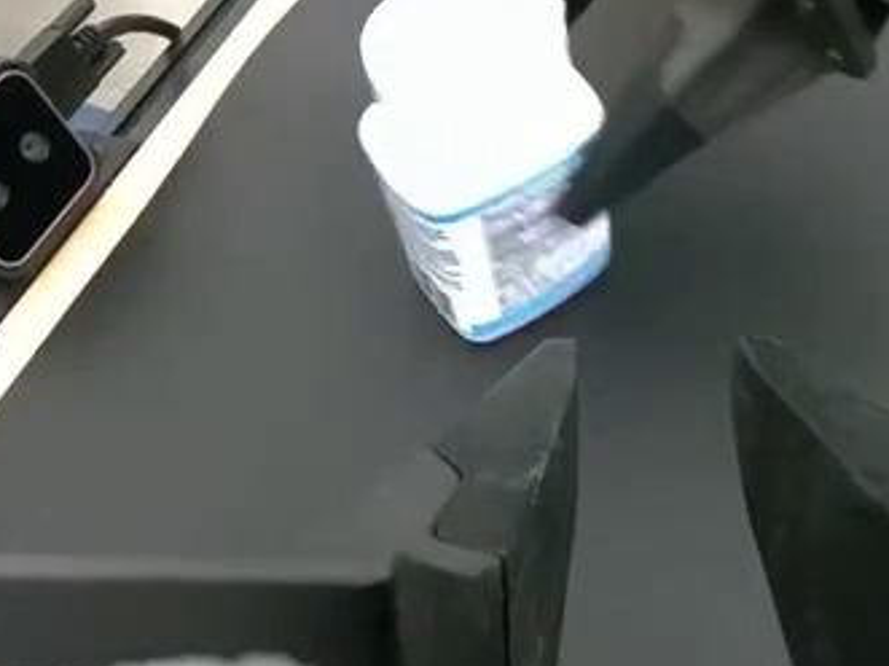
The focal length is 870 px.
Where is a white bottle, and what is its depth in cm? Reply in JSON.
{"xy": [479, 122], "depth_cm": 18.2}
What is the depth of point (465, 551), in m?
0.056
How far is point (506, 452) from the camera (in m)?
0.072
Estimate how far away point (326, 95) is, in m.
0.291
